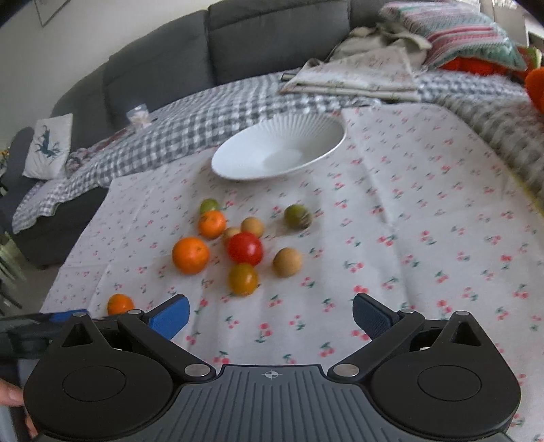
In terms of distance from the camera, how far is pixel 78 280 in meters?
0.343

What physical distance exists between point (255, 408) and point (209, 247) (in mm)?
268

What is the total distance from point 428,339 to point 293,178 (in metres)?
0.311

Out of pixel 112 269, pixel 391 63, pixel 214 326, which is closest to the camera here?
pixel 214 326

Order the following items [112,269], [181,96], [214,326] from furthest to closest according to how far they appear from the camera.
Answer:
[181,96] > [112,269] > [214,326]

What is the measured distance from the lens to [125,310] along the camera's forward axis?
0.810 feet

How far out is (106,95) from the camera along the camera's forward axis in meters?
0.932

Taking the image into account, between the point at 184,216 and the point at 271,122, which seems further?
the point at 271,122

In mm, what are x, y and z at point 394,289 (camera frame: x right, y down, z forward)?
(105, 47, 198)

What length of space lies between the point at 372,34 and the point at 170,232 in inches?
32.62

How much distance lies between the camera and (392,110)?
1.311 ft

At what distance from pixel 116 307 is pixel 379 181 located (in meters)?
0.354

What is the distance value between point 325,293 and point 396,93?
446 mm

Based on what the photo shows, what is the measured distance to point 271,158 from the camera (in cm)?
41.1

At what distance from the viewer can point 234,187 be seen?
1.240 feet

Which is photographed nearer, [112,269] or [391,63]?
[112,269]

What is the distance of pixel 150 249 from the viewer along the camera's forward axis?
339 mm

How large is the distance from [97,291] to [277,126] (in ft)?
1.356

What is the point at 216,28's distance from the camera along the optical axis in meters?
0.784

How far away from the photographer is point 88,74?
38.65 inches

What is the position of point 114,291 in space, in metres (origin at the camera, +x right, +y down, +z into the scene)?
(-0.220, 0.079, 0.297)

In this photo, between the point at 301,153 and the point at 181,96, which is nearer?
the point at 301,153

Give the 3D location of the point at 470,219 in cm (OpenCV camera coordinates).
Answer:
(21.1, -1.7, 21.0)
